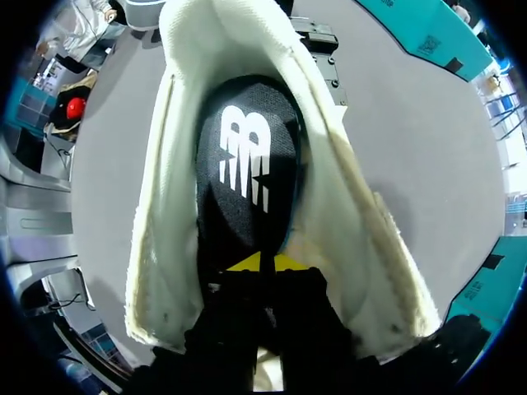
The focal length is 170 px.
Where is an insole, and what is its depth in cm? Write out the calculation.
Position in the image: (249, 123)
Endpoints: (196, 177), (296, 182)
Span in pixels = sqrt((296 - 196)**2 + (182 - 177)**2) = 100 px
True span ~ 5.9 cm
Depth = focal length * true span / span in pixels = 170 * 5.9 / 100 = 10.0 cm
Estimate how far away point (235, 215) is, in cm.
10.2
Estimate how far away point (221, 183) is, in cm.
10.0
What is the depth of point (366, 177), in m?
0.132
